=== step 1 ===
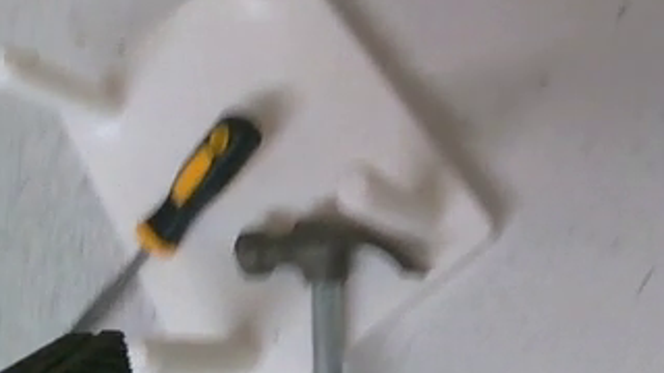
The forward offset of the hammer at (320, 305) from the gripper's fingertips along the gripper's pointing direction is 140 millimetres.
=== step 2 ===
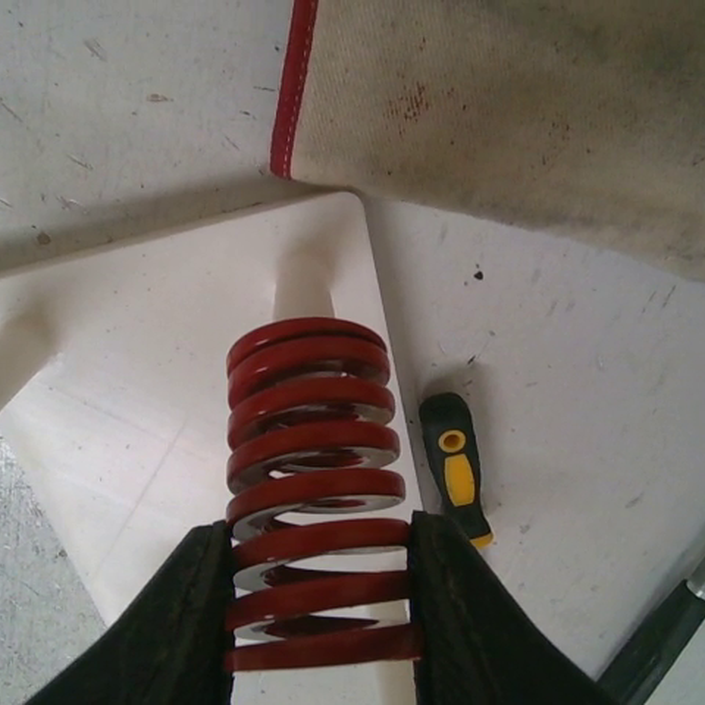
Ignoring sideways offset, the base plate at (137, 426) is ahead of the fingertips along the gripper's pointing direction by 80 millimetres.
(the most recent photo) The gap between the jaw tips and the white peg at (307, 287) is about 68 millimetres.
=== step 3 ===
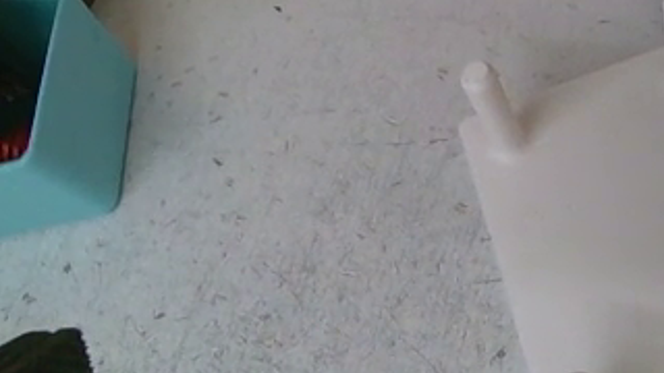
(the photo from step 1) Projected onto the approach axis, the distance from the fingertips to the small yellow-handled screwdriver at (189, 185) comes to 168 millimetres.
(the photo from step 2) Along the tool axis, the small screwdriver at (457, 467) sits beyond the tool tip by 76 millimetres.
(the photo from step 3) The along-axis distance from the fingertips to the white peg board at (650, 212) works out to 197 millimetres.
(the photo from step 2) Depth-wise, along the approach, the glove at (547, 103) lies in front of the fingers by 80 millimetres.
